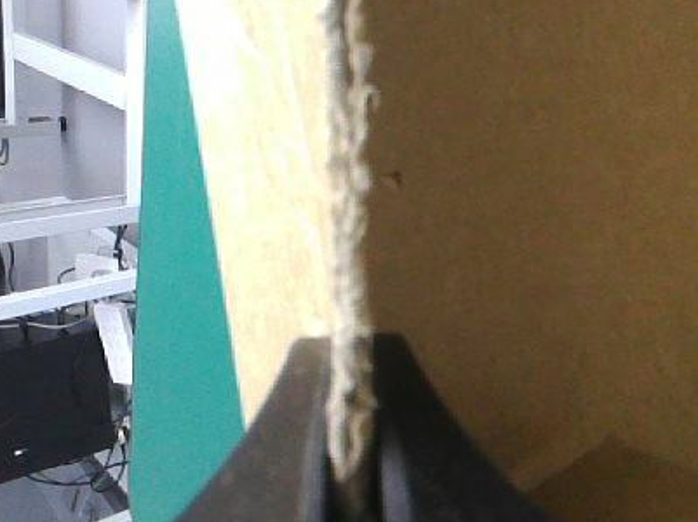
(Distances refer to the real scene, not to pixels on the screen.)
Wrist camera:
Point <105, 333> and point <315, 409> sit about 237 cm from each other.
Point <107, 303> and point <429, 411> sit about 232 cm from each other.
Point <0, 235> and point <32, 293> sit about 16 cm from each other.
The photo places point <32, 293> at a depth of 206 cm.
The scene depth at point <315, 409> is 10 cm.
